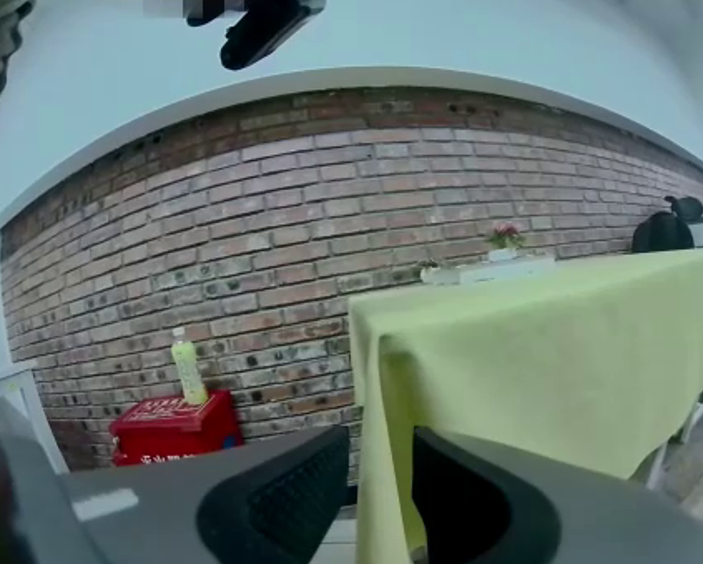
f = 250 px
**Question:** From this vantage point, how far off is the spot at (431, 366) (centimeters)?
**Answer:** 14.6 cm

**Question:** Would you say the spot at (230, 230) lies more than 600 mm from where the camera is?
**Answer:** Yes

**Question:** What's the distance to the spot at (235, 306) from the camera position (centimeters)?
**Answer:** 74.7 cm

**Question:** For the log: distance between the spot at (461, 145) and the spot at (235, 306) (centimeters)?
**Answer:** 93.1 cm

